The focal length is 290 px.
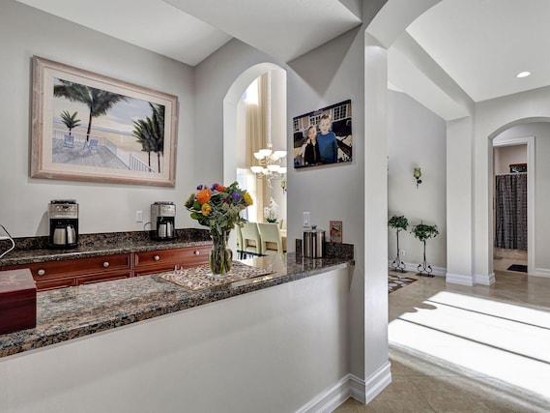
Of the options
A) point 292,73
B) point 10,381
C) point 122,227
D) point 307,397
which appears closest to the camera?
point 10,381

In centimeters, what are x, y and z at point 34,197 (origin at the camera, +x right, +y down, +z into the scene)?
(-201, -7, 236)

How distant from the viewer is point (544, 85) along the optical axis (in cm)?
410

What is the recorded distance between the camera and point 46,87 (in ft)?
7.78

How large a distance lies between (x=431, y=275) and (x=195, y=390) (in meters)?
4.91

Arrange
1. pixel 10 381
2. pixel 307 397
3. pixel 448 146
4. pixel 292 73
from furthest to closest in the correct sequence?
pixel 448 146 > pixel 292 73 > pixel 307 397 > pixel 10 381

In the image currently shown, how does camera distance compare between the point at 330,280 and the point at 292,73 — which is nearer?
the point at 330,280

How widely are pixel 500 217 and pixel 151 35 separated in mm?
8357

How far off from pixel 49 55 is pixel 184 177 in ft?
5.14

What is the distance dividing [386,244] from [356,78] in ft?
3.74

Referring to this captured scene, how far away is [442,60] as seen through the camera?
340cm

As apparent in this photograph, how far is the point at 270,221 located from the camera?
19.9 feet

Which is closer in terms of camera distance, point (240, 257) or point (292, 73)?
point (292, 73)

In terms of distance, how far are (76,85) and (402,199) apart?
17.0 feet

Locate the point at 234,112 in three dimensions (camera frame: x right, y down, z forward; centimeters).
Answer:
(-44, -101, 312)

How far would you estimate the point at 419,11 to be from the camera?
1787mm

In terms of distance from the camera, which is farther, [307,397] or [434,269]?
[434,269]

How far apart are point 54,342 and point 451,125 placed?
17.9ft

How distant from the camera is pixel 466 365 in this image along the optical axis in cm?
228

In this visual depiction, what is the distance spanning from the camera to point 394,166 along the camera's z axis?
18.4 ft

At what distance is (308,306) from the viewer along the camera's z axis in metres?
1.69

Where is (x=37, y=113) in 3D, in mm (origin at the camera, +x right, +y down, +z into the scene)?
(-1959, -763, 2330)

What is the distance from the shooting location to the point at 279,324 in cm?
152
